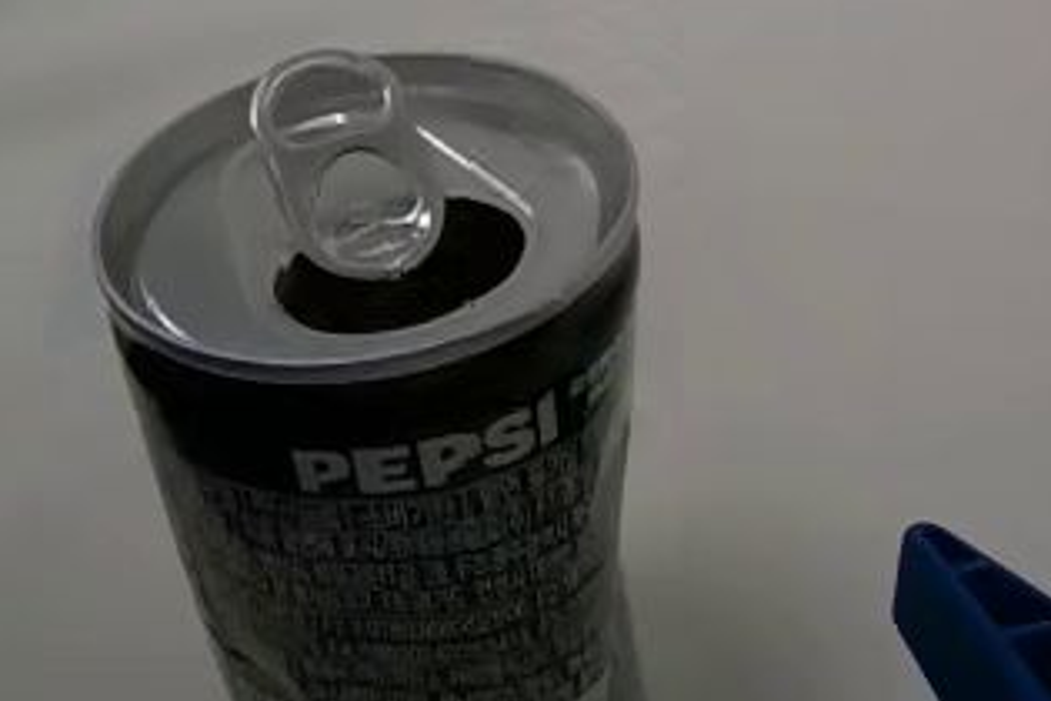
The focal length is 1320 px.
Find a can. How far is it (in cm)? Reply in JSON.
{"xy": [402, 532], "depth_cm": 11.2}
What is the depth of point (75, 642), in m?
0.212
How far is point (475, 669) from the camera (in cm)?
12.4
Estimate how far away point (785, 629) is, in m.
0.196
